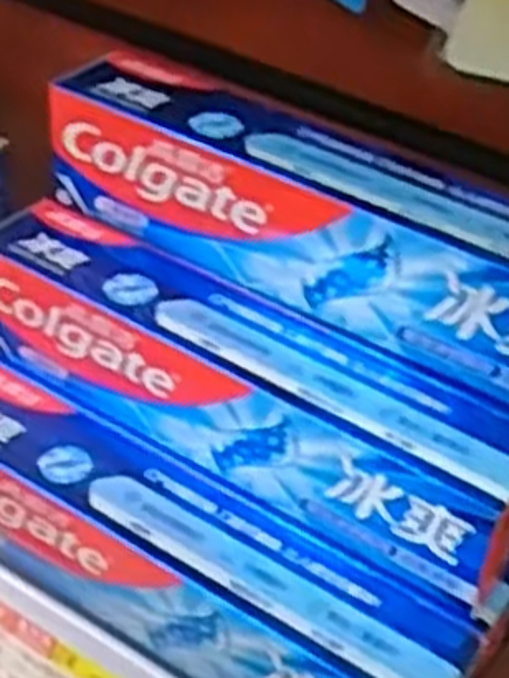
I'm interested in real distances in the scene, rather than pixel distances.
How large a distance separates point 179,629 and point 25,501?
0.07 metres

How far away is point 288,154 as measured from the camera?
38.1cm

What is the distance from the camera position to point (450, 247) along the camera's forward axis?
1.133 feet

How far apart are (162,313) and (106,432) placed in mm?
51

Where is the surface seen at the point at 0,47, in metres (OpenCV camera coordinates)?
(-0.199, -0.228, 0.936)

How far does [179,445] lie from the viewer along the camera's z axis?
39.4 cm

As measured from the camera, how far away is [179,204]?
398 mm

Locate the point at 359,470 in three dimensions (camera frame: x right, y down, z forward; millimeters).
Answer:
(31, 39, 347)

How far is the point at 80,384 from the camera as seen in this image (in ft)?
1.36

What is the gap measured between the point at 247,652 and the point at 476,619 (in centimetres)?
7.0

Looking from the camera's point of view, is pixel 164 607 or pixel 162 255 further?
pixel 162 255

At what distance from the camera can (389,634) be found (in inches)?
13.47

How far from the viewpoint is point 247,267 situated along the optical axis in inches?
15.55

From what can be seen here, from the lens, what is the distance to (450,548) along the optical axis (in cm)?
34.0

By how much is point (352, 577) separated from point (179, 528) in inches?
2.27

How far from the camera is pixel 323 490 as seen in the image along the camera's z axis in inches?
14.30

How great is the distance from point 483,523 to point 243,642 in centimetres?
8.3

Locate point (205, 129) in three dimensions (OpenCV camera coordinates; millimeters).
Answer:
(-16, -68, 388)

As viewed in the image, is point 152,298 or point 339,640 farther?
point 152,298

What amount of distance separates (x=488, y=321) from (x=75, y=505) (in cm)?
14.2
